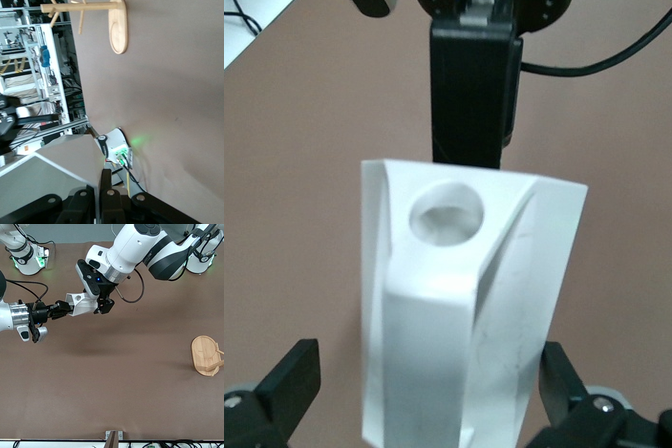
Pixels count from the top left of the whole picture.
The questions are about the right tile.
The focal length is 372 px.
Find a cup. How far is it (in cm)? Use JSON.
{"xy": [468, 314], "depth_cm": 10.1}
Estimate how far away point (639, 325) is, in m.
0.568
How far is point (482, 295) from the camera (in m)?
0.126
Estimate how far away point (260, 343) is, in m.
0.489
